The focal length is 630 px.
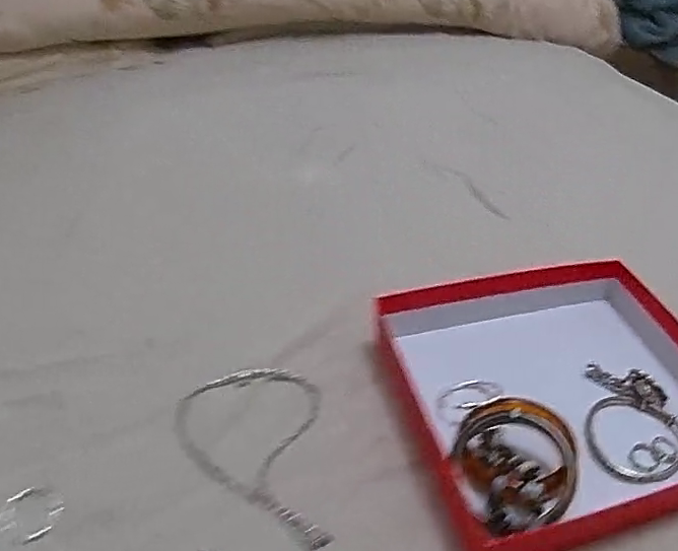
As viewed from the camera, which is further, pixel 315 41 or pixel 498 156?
pixel 315 41

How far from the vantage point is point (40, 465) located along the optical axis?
0.364 m

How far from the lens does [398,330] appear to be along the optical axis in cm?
44.8

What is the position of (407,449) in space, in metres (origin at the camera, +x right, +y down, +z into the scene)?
(0.042, 0.105, 0.368)

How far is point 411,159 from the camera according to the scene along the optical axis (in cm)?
73.2

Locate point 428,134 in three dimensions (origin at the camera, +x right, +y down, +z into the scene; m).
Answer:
(0.114, -0.187, 0.800)

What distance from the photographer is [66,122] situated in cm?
96.3

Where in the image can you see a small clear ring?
[30,514]

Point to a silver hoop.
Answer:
(638, 436)

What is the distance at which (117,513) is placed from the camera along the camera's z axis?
13.06 inches

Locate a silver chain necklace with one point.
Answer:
(246, 445)

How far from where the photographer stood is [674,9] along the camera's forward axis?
1529mm

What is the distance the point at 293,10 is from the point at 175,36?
10.30 inches

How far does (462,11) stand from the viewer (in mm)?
1282

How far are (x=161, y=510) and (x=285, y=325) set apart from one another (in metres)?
0.180

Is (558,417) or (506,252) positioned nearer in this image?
(558,417)

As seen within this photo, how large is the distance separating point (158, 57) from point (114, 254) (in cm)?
85.1

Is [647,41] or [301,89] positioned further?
[647,41]

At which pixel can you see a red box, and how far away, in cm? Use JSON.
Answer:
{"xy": [614, 514], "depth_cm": 28.8}

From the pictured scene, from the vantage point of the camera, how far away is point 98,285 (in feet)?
1.757

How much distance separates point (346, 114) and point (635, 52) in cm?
116.9
